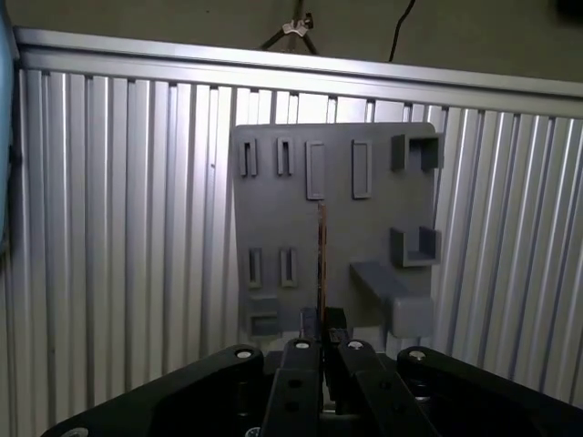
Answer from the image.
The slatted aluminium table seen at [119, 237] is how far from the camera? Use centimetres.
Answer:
36.6 cm
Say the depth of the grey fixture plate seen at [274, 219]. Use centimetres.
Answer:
36.7 cm
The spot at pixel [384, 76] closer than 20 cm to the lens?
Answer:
Nope
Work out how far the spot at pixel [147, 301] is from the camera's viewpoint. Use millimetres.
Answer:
377 mm
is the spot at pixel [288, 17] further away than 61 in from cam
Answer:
Nope
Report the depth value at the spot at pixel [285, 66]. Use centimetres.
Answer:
35.5 cm
